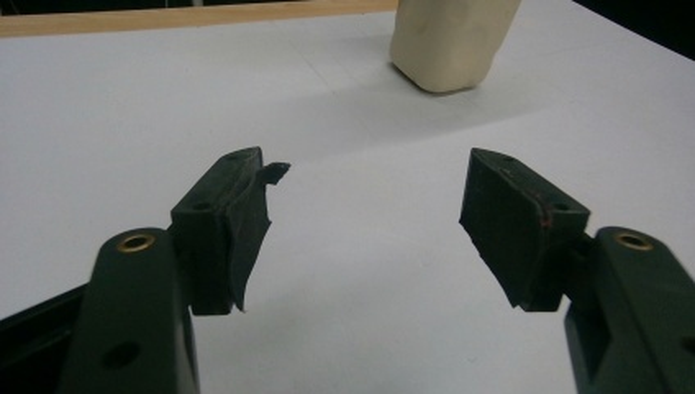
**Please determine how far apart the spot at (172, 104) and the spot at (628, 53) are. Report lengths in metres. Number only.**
0.565

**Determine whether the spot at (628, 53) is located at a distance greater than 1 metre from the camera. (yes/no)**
No.

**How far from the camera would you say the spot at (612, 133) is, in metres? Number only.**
0.331

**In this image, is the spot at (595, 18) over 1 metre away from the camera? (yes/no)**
No.

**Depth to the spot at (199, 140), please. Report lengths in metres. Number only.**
0.247

